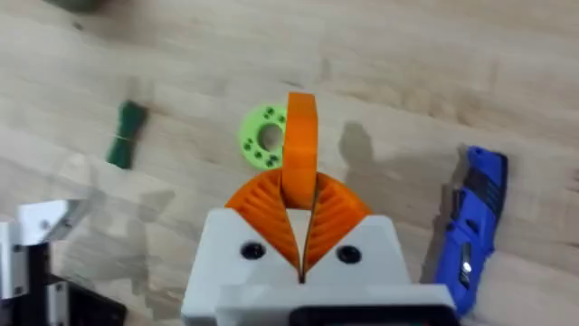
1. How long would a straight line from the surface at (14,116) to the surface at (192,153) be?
316 mm
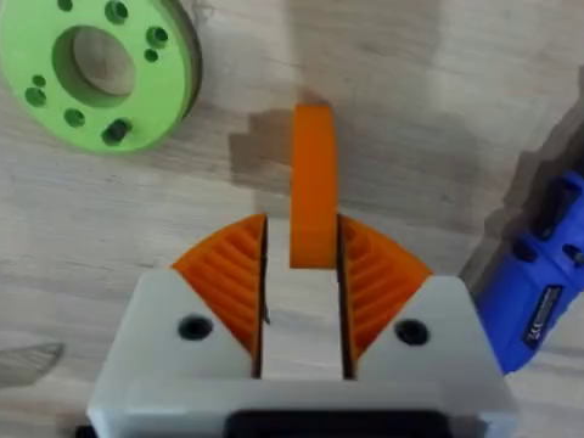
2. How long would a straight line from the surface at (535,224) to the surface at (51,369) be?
368 mm
